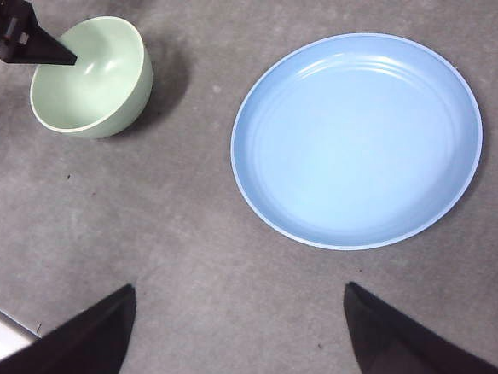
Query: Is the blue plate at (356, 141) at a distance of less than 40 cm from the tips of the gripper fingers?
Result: Yes
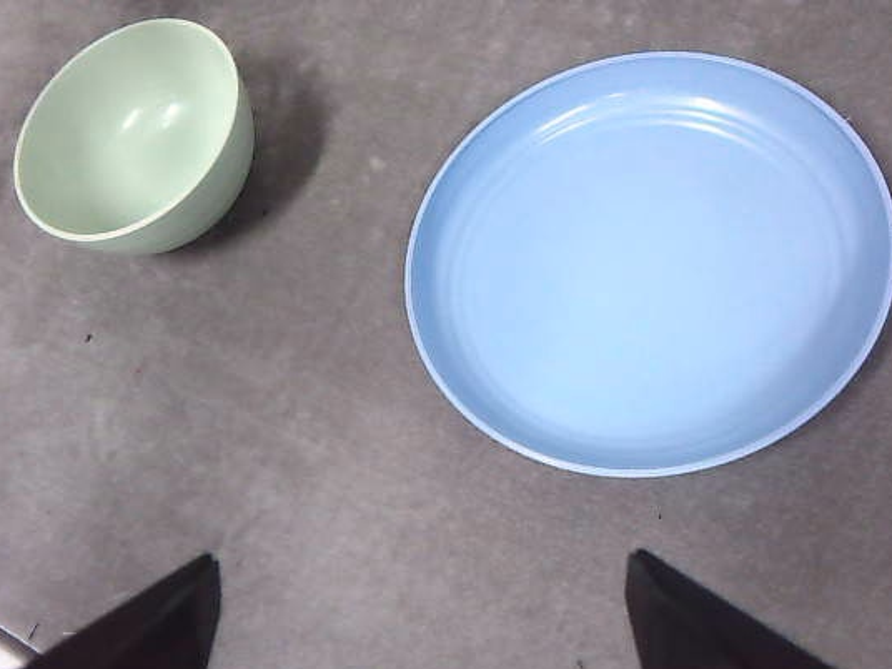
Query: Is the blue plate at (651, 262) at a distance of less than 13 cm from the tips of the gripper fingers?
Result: No
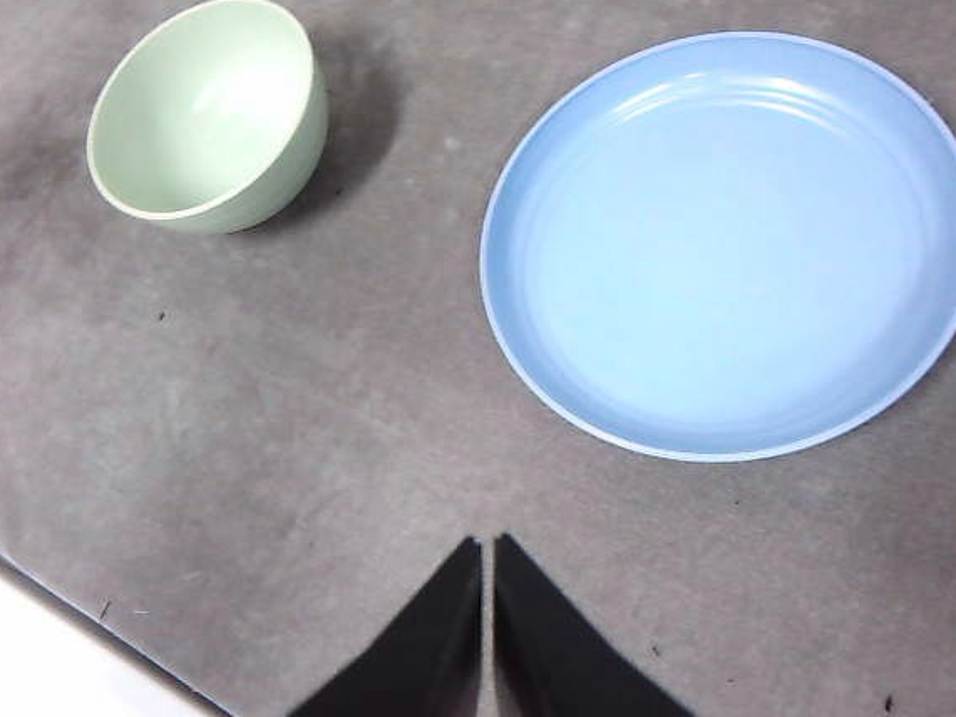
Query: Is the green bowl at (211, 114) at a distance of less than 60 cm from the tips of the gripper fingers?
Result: Yes
